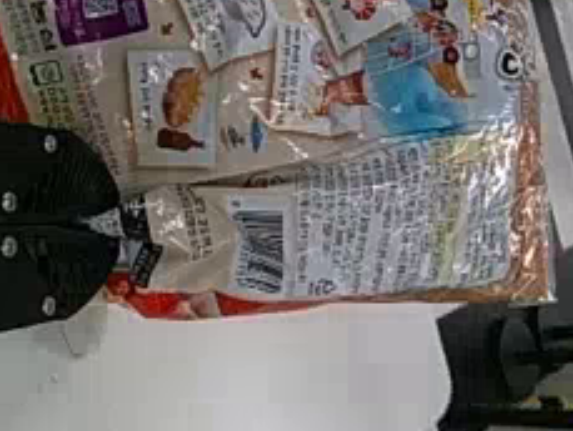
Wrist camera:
Is it the point at (499, 329) or the point at (81, 412) that's closer to the camera?
Answer: The point at (81, 412).
Is it the point at (304, 342) or the point at (456, 347) that's closer to the camera?
Answer: The point at (304, 342).
Is it the point at (451, 419) or the point at (326, 409) that's closer to the camera?
Answer: The point at (326, 409).
For this image, determine the depth of the point at (521, 382).
Answer: Around 214 cm.
If you stretched a string from the point at (326, 409) straight to the point at (456, 347), how long would it be?
Answer: Around 165 cm.
